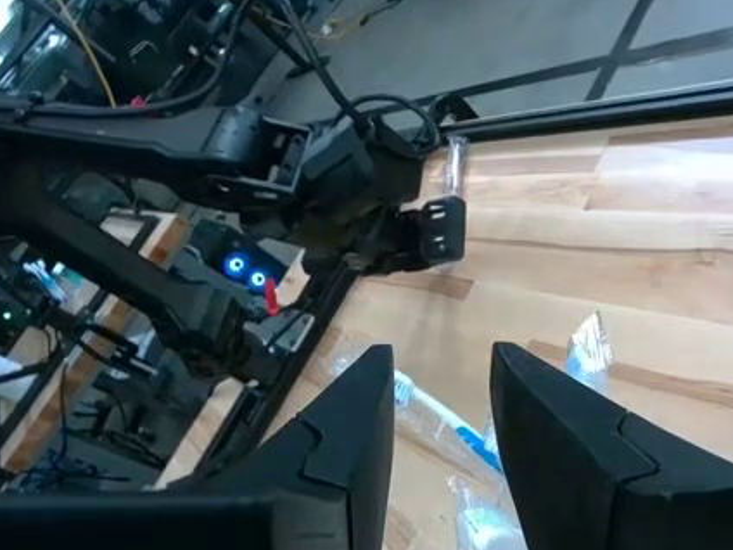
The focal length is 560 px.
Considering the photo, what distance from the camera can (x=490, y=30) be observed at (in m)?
2.91

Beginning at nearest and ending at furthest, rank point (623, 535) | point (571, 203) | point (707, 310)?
1. point (623, 535)
2. point (707, 310)
3. point (571, 203)

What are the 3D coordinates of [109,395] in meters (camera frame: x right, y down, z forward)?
(-0.752, 0.354, 1.695)

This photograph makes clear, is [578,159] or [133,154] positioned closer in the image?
[133,154]

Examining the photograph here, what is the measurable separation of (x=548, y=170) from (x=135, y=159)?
0.39 metres

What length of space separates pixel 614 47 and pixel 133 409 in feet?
6.93

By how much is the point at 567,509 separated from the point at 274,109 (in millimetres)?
5032

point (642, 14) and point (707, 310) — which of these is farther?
point (642, 14)

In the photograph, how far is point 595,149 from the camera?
0.54m

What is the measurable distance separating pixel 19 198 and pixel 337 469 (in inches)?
21.23

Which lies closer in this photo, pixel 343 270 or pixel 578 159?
pixel 578 159

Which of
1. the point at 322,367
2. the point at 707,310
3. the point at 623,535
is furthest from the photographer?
the point at 322,367

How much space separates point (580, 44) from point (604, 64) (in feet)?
0.80

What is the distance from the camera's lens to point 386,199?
0.42 metres

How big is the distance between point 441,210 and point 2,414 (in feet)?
5.53

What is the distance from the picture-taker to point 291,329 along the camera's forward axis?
28.15 inches

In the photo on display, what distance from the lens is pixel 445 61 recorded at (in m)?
3.07

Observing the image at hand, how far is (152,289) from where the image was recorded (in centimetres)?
58.9

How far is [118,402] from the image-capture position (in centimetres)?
172.3

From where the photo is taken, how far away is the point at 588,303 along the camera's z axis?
1.463 ft

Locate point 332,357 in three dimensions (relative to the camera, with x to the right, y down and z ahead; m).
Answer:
(-0.038, 0.096, 0.664)

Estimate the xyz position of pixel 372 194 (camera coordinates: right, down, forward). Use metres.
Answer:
(0.005, -0.059, 0.413)

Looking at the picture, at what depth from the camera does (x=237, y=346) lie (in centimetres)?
66.2
